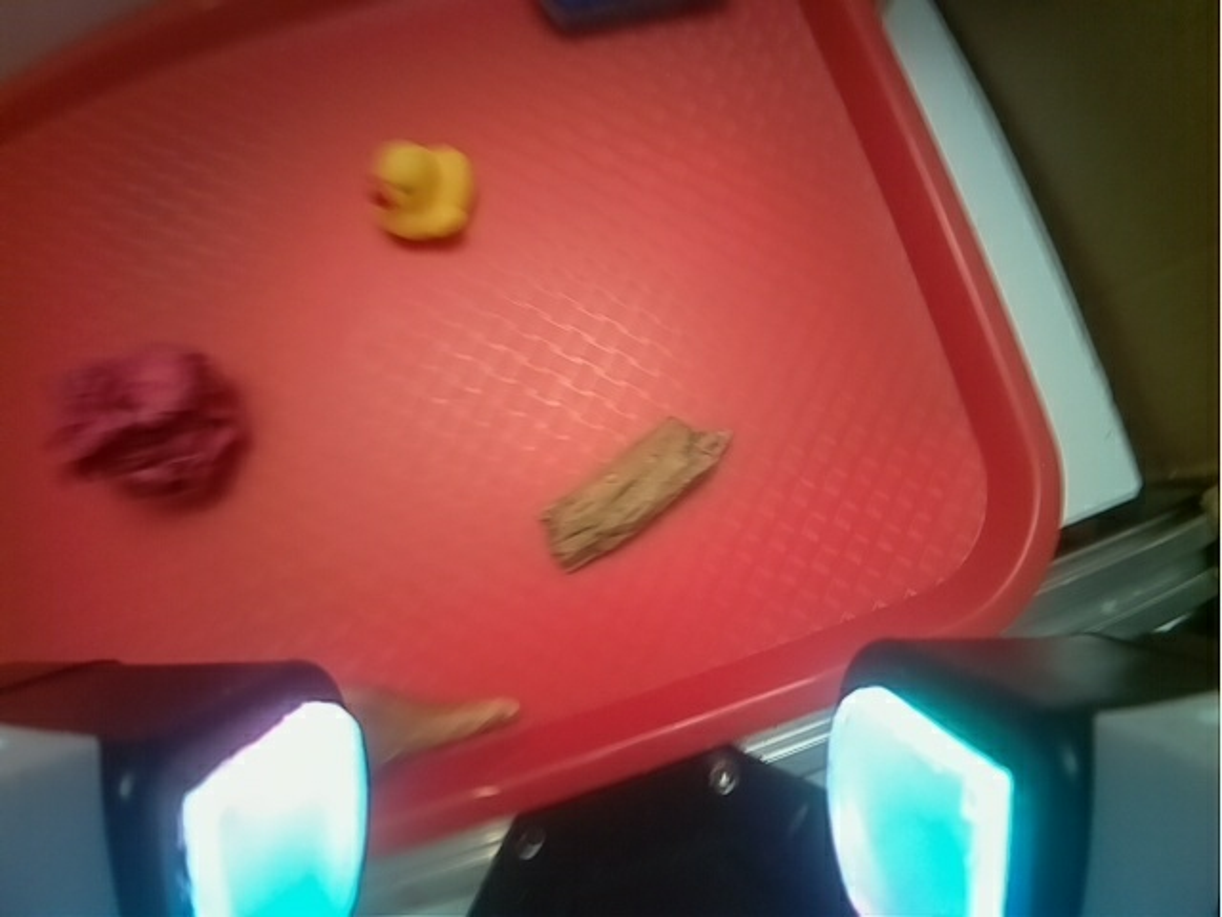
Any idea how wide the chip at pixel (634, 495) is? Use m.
0.025 metres

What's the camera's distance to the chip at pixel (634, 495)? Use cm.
21.2 centimetres

